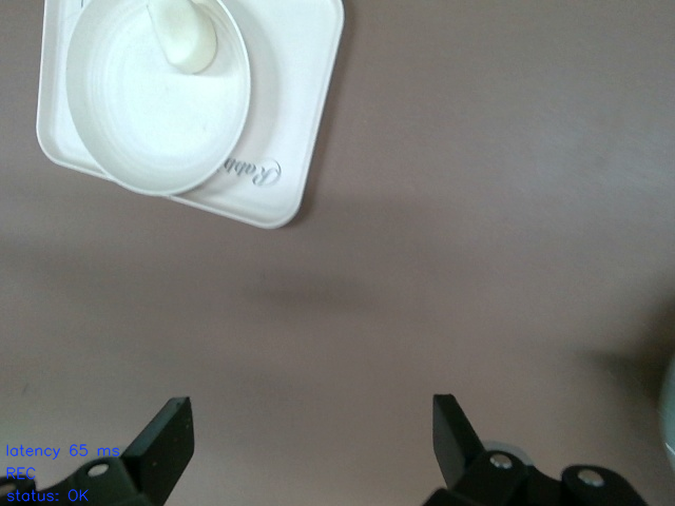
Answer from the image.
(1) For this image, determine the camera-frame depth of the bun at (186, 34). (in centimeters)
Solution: 34.0
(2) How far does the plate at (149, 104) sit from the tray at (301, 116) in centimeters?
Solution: 15.8
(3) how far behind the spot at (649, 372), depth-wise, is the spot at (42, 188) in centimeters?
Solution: 12.0
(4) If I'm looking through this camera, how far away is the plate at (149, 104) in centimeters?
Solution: 39.7
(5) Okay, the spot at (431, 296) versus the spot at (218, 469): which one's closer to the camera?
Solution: spot at (431, 296)
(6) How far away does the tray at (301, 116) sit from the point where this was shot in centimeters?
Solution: 36.3
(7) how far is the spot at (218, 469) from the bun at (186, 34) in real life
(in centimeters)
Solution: 44.1
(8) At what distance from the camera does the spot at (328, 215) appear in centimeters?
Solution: 37.7
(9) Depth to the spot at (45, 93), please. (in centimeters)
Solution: 42.3
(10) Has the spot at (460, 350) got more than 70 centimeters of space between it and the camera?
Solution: no
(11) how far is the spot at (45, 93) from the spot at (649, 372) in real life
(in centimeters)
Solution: 62.8
